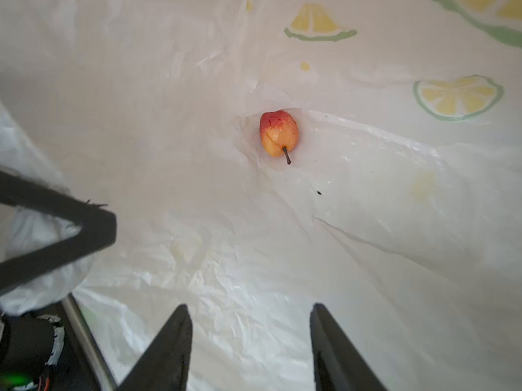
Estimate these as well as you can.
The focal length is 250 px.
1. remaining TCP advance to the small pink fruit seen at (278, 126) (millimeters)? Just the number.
241
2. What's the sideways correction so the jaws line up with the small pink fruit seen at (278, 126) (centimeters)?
3.9 to the right
